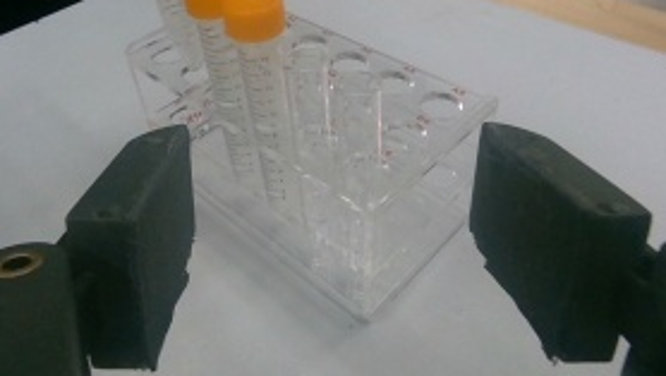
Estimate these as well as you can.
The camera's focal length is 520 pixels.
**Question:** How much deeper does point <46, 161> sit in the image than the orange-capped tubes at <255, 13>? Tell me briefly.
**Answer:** The gap is 12.8 centimetres.

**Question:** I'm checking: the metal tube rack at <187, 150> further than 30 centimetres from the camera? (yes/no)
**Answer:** I can't tell, because I don't see any metal tube rack.

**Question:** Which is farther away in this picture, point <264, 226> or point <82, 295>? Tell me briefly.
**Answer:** It would be point <264, 226>.

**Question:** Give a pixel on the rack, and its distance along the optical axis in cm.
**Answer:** <413, 178>, 18.3 centimetres

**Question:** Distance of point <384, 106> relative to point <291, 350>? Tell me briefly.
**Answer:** Roughly 10.7 centimetres in a straight line.

